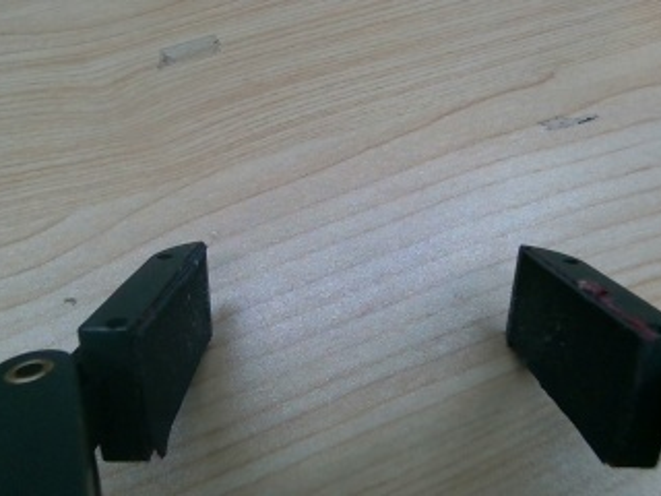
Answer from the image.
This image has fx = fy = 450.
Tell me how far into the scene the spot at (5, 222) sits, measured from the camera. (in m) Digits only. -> 0.121
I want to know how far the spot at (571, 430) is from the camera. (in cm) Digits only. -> 10.2
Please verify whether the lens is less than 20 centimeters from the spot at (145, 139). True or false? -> true
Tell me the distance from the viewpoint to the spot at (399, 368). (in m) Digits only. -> 0.107
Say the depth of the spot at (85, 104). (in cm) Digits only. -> 14.1
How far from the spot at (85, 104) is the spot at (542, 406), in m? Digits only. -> 0.157
